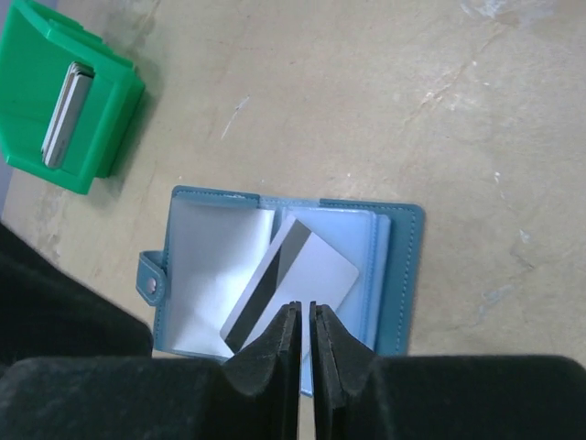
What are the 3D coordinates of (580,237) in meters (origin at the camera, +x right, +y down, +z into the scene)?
(0.106, 0.007, 0.140)

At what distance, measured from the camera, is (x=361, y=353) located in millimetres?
91

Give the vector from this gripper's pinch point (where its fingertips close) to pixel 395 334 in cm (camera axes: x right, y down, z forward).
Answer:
(4.2, 2.5, 3.4)

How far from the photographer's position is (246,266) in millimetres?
243

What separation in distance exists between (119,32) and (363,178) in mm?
356

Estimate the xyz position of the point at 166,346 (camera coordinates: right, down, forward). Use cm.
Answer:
(-8.5, 8.6, 27.0)

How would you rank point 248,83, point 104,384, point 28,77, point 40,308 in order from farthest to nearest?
point 28,77, point 248,83, point 40,308, point 104,384

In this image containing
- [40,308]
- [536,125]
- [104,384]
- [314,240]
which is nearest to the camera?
[104,384]

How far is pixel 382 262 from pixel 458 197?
4.6cm

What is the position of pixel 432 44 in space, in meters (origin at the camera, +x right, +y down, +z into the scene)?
(0.068, -0.085, 0.189)

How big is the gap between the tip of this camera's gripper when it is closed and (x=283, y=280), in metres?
0.08

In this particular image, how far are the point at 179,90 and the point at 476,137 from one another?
25.0 cm

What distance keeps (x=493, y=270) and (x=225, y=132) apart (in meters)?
0.20

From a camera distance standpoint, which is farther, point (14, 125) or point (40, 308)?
point (14, 125)

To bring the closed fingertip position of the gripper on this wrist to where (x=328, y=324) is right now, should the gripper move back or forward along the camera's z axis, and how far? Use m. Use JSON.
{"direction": "back", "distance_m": 0.035}

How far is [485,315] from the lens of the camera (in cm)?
15.8

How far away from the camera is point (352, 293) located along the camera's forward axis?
0.20 m

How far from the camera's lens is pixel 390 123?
19.9 cm

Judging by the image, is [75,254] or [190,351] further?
[75,254]

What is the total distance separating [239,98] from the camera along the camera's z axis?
28.0cm

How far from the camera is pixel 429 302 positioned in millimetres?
173

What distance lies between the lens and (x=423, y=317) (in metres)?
0.17

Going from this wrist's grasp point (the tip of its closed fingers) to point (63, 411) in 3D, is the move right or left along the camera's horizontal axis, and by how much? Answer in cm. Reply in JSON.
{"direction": "left", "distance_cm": 2.4}

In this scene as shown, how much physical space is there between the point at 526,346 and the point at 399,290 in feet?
0.18

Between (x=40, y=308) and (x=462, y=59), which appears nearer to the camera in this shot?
(x=40, y=308)

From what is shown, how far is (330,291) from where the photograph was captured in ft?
0.67

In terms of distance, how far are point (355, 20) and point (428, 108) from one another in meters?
0.07
